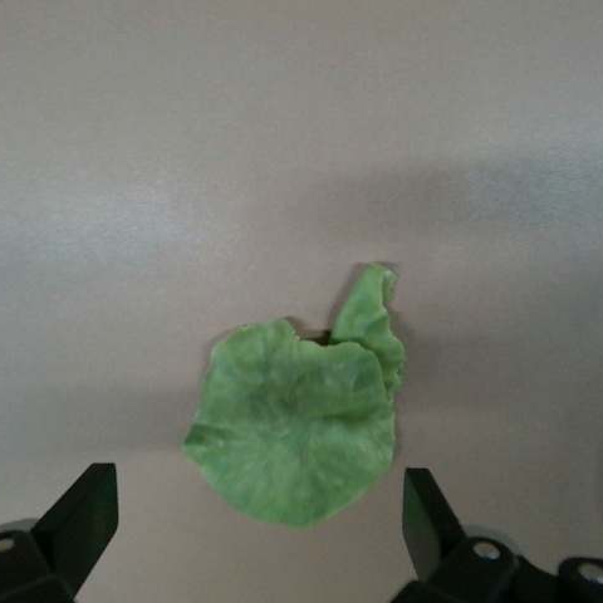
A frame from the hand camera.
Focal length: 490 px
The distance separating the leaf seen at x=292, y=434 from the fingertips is 0.087 m.
